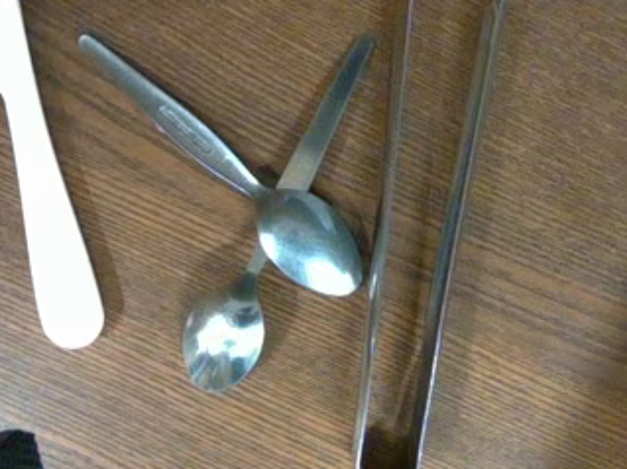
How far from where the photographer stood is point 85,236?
0.23 metres

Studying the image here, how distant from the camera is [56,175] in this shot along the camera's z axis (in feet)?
0.76

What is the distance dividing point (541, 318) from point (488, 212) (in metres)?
0.04

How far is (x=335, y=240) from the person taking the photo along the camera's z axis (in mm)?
222

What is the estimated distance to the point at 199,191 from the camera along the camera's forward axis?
0.23 metres

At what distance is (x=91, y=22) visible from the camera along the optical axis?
0.24 meters

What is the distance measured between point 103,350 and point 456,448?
0.13 m

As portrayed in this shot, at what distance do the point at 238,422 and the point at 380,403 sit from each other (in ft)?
0.17

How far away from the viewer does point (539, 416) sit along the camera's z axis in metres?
0.23

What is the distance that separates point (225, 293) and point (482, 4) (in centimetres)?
14.2

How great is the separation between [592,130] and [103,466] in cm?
21.5

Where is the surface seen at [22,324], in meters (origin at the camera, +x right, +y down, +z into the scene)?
(-0.104, 0.032, 0.233)

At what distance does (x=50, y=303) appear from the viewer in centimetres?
22.8

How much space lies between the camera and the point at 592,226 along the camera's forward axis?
0.752ft

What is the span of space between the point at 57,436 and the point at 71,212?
80 millimetres

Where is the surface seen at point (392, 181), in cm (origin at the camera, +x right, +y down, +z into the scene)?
(2.9, -1.9, 23.0)

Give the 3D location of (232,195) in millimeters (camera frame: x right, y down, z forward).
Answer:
(-29, -14, 233)

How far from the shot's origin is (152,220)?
233 mm
